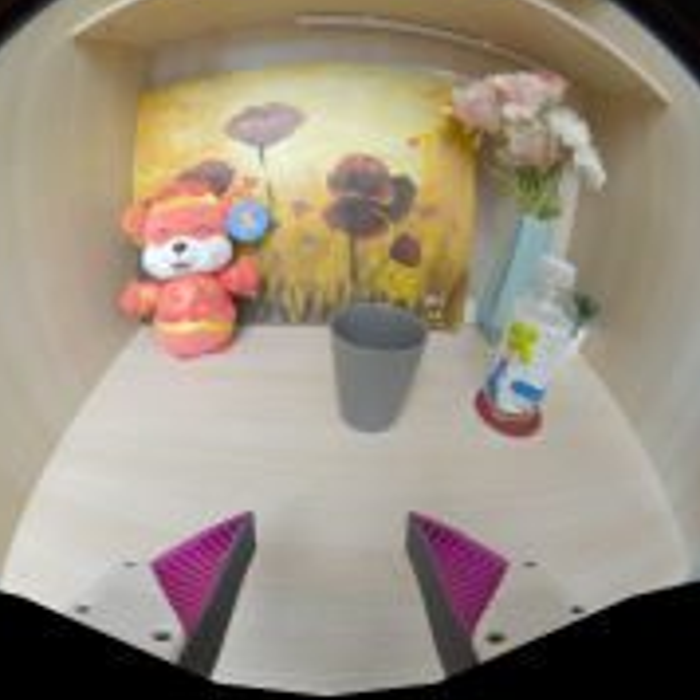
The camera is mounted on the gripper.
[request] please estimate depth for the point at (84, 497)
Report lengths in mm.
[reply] The depth is 229 millimeters.
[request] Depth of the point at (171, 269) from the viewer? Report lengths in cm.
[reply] Roughly 34.9 centimeters.
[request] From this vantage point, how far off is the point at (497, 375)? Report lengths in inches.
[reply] Maybe 13.7 inches.
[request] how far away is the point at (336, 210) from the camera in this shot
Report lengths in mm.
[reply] Its depth is about 436 millimeters.
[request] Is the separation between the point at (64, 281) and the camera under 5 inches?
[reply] No.
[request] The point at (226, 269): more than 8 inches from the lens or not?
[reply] Yes.
